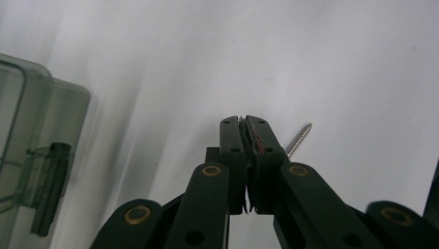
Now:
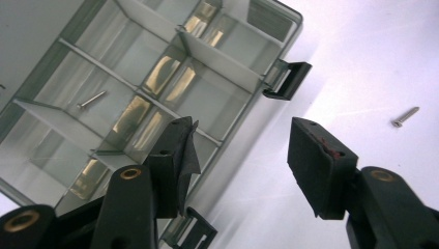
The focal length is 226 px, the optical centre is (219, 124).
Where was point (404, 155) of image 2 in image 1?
hidden
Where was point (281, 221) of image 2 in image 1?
out of view
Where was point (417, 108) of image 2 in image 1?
[309, 126]
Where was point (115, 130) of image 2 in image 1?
out of view
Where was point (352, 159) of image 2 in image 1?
on the gripper
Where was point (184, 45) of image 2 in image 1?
out of view
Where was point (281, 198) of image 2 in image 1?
out of view
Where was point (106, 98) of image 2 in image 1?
out of view
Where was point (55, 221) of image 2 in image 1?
on the gripper
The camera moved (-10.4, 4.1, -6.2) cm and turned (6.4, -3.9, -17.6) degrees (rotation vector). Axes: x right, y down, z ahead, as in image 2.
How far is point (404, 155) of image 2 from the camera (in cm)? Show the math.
In image 1: hidden, so can't triangulate
Estimated depth: about 17.2 cm
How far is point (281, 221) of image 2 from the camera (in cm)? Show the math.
In image 1: out of view, so can't triangulate
Estimated depth: about 16.9 cm
